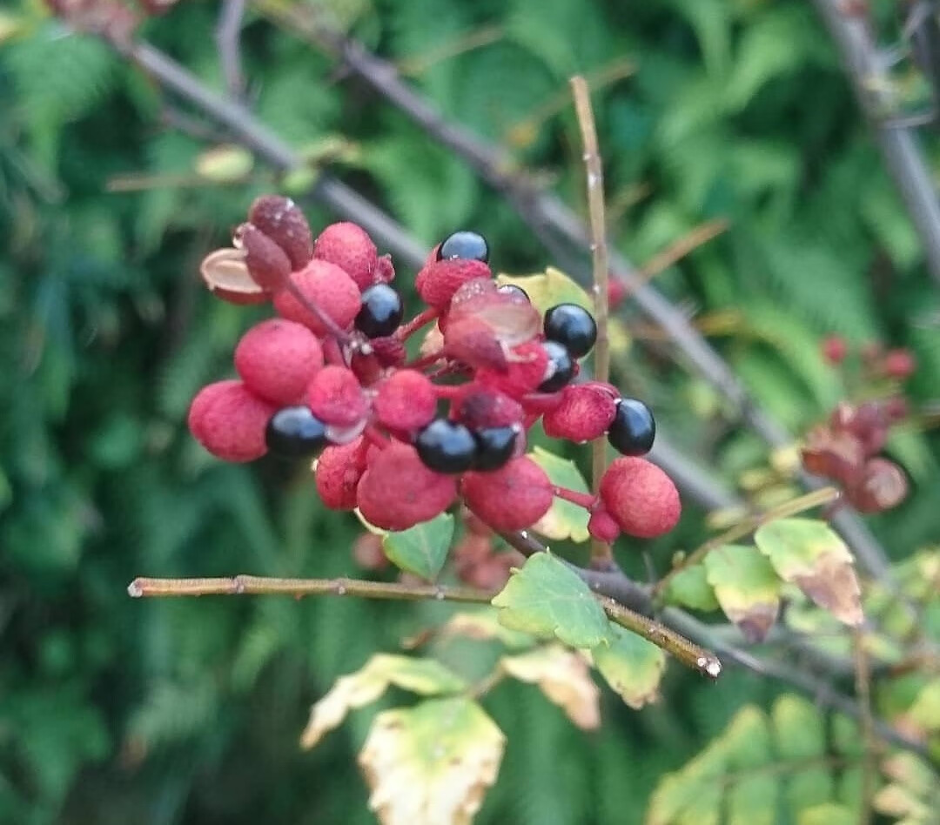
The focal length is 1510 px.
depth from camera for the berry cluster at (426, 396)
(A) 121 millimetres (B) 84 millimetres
(B)
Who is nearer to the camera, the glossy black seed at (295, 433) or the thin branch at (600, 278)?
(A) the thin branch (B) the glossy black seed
(B)
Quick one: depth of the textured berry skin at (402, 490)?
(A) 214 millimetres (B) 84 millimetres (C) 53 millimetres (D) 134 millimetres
(B)
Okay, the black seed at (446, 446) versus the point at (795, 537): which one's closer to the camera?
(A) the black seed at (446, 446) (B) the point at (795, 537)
(A)
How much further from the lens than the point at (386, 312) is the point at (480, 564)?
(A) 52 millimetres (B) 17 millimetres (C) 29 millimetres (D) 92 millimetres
(A)
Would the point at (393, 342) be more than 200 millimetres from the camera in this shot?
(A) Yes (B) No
(B)
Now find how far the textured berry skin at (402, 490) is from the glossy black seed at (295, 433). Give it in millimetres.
7 millimetres
